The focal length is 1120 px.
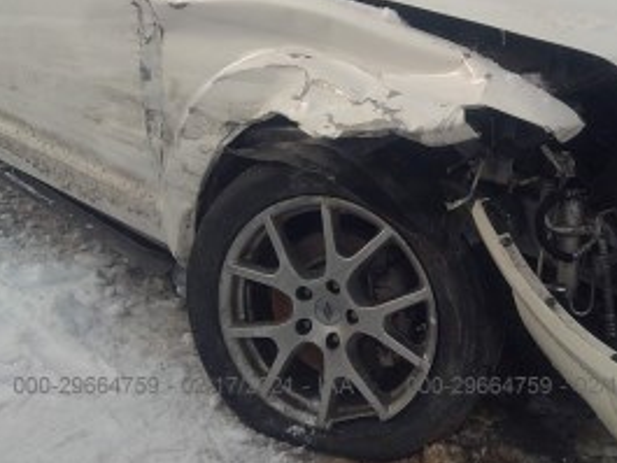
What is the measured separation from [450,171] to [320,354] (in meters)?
0.69

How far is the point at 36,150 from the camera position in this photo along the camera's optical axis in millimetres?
3703

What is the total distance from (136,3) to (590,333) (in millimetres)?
1507

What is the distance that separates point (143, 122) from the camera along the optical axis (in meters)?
3.18

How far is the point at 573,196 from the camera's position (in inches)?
96.9

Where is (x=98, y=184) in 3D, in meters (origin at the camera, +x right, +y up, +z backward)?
(-0.64, 0.15, -3.49)

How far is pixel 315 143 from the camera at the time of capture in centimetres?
268

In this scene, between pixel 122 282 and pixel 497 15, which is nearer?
pixel 497 15

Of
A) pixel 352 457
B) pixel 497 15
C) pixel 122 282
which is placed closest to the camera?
pixel 497 15

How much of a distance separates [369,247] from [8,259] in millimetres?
1885

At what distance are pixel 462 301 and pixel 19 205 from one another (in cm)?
250

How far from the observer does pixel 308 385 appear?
10.1 feet

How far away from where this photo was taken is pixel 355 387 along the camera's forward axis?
9.45ft

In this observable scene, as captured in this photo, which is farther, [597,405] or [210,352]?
[210,352]

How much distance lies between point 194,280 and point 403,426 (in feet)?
2.27

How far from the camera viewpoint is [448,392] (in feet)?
8.77

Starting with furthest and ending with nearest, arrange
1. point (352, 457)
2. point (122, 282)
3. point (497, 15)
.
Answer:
point (122, 282)
point (352, 457)
point (497, 15)

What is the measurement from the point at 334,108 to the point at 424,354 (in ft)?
2.09

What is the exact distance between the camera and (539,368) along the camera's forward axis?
2.84 metres

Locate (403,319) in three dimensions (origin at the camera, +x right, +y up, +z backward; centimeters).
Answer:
(24, -22, -279)

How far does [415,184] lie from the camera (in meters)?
2.57

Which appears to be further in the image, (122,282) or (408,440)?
(122,282)

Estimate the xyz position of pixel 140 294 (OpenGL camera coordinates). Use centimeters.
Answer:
(-56, -20, -385)
